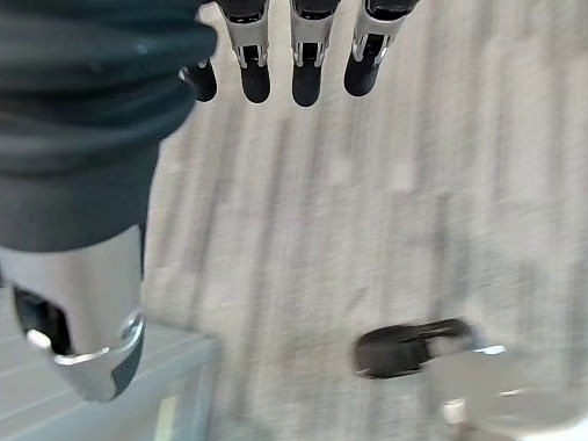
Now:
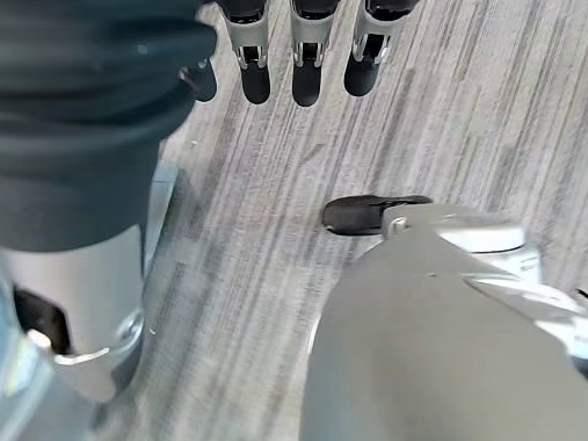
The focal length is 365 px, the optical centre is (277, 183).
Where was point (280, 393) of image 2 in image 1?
out of view
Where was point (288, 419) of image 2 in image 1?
out of view
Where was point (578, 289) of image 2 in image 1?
out of view
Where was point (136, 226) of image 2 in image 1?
on the gripper
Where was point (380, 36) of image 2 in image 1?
on the gripper
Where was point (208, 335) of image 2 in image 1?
out of view
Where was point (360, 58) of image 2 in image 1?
on the gripper
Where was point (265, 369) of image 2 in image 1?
out of view
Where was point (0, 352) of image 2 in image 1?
out of view
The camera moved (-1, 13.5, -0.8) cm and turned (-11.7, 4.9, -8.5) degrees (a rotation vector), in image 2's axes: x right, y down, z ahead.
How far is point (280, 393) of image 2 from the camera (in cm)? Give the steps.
In image 1: out of view, so can't triangulate
Depth ≈ 59.8 cm
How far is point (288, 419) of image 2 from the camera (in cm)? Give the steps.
In image 1: out of view, so can't triangulate
Depth ≈ 59.6 cm
